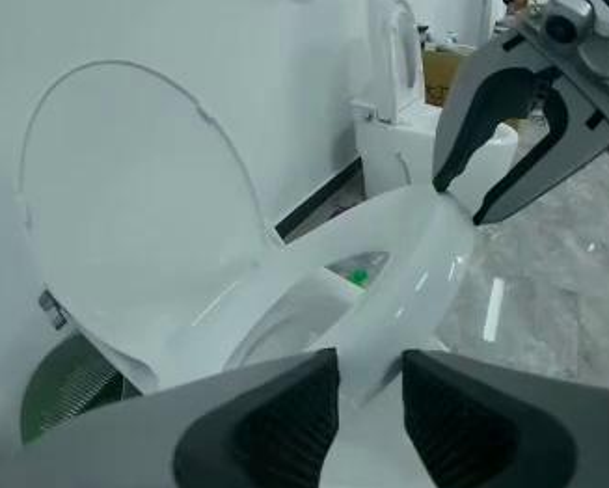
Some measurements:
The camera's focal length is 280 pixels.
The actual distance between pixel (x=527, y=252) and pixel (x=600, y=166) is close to 1.388 meters.
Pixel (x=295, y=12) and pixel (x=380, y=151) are 0.664 meters apart.
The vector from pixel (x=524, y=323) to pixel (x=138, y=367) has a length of 1.077 meters.
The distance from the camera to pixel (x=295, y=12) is 0.841 meters.
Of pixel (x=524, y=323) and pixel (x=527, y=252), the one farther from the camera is pixel (x=527, y=252).
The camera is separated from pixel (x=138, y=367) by 0.435 meters.
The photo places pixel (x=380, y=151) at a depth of 1.148 meters.
